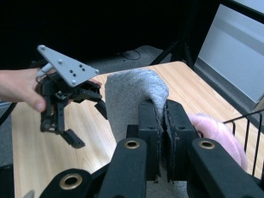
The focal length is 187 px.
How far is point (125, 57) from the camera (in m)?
1.821
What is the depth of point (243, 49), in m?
1.458
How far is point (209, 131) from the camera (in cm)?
24.1
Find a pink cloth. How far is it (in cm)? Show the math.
Location: (219, 135)
Opposite edges: (193, 115), (246, 156)
Apparent span = √((246 − 193)² + (156 − 115)²) = 67 px
Physical span ≈ 9.0 cm
Depth = focal length × physical span ÷ apparent span = 187 × 9.0 ÷ 67 = 25.1 cm
